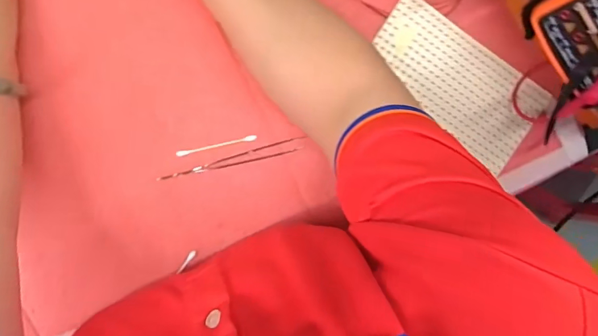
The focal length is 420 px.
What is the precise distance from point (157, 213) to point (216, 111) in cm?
10.5

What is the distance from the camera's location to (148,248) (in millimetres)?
383

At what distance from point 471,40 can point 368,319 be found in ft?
0.940

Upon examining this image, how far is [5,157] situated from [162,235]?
0.136 m

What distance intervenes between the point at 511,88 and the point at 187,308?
1.112ft

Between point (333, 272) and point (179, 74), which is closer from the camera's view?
point (333, 272)

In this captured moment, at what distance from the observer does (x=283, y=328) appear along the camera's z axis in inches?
9.48

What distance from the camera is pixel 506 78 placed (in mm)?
394

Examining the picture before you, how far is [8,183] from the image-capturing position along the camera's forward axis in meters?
0.330

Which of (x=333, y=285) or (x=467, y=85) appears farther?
(x=467, y=85)

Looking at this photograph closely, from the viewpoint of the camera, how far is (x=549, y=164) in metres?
0.405

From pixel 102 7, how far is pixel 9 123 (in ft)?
0.404

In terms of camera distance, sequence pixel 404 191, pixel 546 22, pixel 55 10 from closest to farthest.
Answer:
1. pixel 404 191
2. pixel 546 22
3. pixel 55 10

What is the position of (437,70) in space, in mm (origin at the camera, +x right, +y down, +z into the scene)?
(127, -89, 387)

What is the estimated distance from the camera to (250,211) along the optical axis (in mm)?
392

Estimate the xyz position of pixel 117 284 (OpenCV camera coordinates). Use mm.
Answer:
(-163, 105, 381)

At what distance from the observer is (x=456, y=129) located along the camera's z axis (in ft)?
1.293

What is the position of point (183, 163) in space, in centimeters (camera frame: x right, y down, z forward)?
(-10.3, -0.4, 37.8)

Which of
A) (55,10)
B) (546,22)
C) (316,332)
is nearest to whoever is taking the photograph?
(316,332)

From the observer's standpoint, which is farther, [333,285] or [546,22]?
[546,22]

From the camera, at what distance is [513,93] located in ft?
1.292

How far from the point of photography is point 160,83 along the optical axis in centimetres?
37.8

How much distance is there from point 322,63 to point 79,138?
0.736 ft
